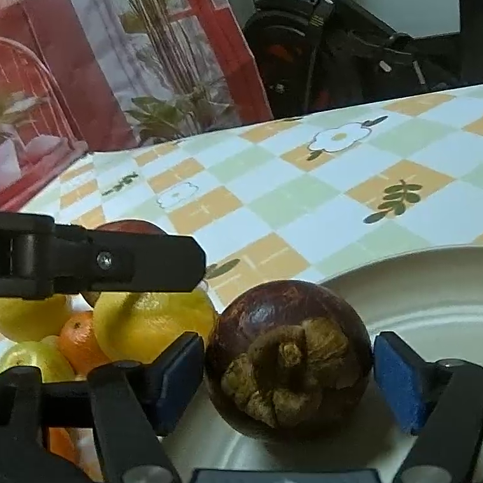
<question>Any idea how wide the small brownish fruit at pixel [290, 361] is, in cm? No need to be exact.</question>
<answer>5 centimeters</answer>
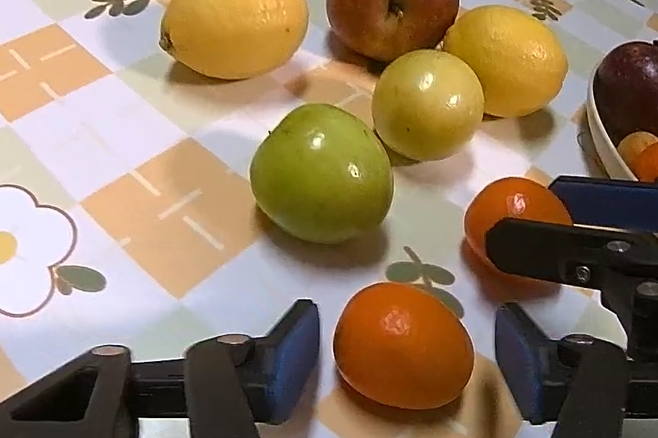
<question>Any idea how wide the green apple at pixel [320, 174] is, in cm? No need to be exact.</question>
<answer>4 centimeters</answer>
